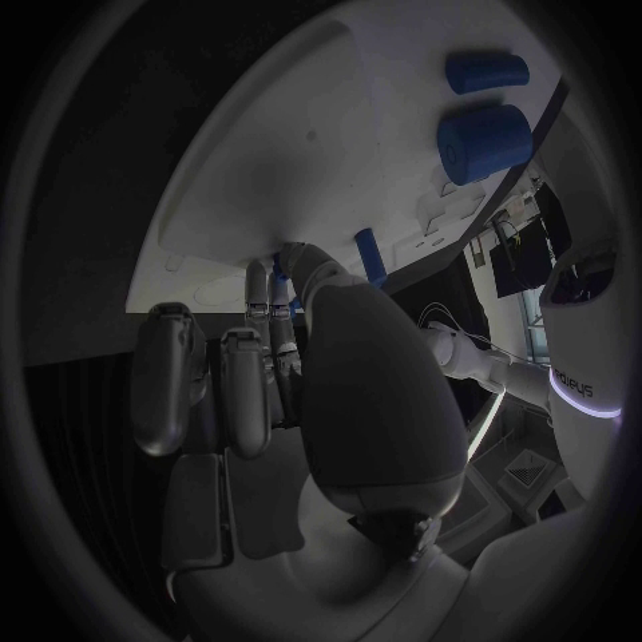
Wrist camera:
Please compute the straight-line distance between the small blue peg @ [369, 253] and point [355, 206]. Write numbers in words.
four centimetres

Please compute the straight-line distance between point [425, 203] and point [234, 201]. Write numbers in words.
sixteen centimetres

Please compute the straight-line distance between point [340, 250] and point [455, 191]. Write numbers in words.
twelve centimetres

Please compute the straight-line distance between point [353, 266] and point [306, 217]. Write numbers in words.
sixteen centimetres

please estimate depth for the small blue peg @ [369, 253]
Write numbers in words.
fourteen centimetres

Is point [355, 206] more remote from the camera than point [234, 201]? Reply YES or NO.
YES

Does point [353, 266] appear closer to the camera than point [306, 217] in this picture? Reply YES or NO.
NO

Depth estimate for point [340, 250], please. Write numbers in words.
sixteen centimetres

